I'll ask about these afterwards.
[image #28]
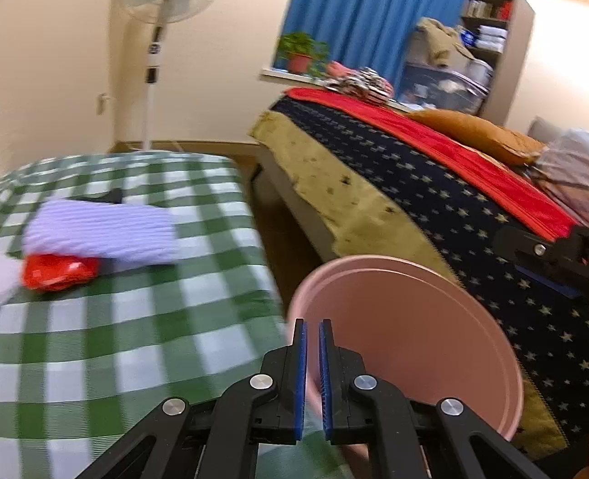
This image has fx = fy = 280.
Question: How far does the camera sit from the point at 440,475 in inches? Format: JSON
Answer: {"result_in": 1.7}

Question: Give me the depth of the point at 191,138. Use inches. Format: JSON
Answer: {"result_in": 53.3}

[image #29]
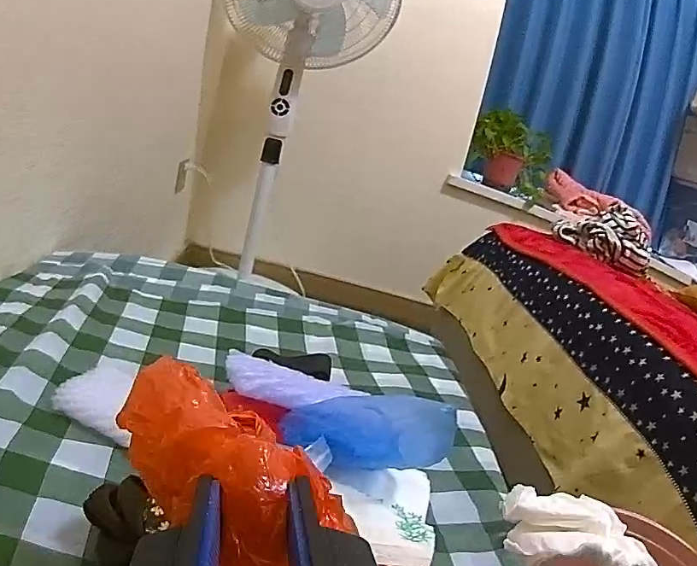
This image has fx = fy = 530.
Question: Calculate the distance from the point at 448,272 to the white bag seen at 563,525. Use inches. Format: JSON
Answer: {"result_in": 43.4}

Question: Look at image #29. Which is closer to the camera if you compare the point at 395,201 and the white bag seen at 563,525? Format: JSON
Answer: {"result": "white bag seen at 563,525"}

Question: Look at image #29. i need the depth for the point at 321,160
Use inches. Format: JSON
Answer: {"result_in": 61.6}

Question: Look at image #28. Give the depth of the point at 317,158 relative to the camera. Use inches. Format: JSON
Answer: {"result_in": 25.7}

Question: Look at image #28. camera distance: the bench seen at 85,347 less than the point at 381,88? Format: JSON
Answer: {"result": true}

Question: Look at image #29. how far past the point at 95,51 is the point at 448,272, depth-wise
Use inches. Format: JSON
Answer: {"result_in": 28.7}

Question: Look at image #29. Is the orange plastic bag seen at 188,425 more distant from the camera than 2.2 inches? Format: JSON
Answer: {"result": true}

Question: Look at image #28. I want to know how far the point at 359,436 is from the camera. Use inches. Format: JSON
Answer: {"result_in": 2.4}

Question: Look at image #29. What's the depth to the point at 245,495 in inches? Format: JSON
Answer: {"result_in": 4.4}

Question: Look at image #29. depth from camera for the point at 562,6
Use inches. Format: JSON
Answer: {"result_in": 81.2}

